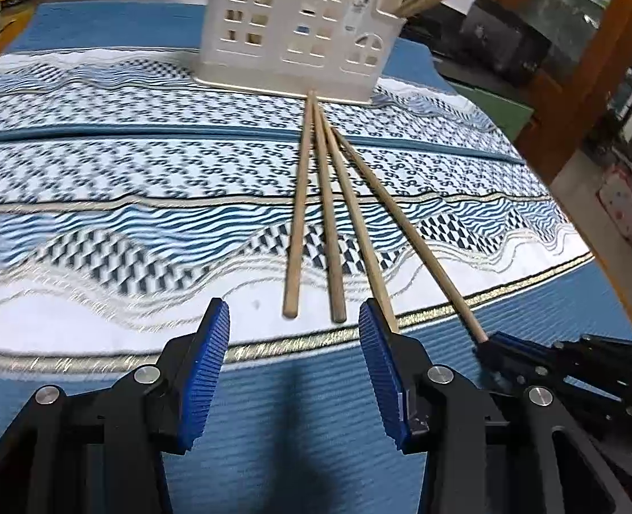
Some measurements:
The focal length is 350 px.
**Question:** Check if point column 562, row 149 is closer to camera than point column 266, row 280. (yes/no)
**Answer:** No.

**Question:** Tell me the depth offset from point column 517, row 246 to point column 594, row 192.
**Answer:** 270.8 centimetres.

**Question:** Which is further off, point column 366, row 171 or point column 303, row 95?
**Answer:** Point column 303, row 95.

